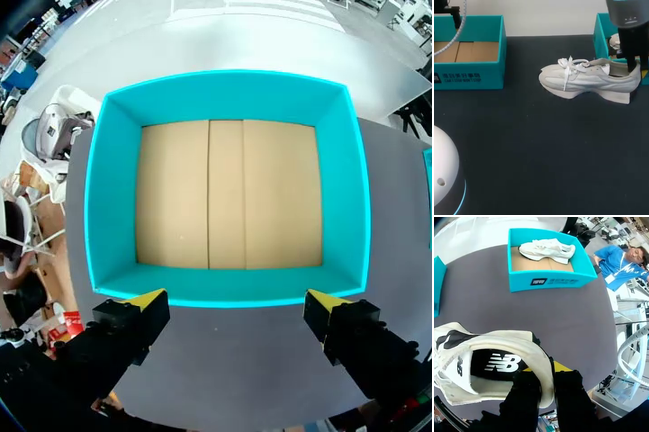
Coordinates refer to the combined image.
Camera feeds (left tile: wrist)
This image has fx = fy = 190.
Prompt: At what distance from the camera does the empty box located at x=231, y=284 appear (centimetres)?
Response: 25.2

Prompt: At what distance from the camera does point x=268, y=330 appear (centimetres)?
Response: 32.5

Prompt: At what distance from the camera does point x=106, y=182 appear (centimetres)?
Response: 25.9

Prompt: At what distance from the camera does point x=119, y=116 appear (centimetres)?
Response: 26.8

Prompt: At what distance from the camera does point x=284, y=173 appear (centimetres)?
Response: 32.3

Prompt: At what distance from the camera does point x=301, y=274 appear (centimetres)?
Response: 27.2

